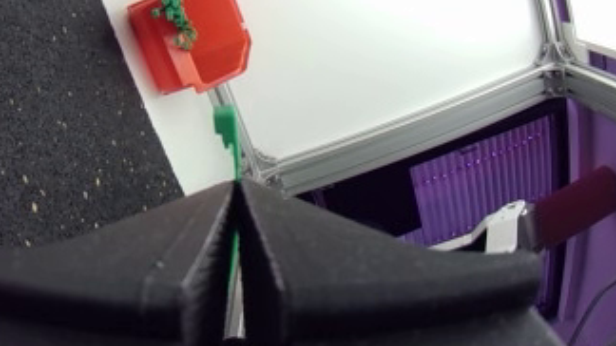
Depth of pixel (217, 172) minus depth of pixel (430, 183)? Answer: Roughly -2.22 meters.
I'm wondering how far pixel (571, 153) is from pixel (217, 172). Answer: Roughly 2.87 meters.
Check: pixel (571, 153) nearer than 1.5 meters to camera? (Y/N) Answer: N.
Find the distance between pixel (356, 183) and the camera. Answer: Roughly 2.16 meters.
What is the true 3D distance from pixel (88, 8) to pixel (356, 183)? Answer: Roughly 1.86 meters.
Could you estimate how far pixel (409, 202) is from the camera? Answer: Roughly 2.18 meters.
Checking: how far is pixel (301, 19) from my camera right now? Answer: Roughly 0.81 meters.
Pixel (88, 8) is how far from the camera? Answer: Roughly 0.38 meters.
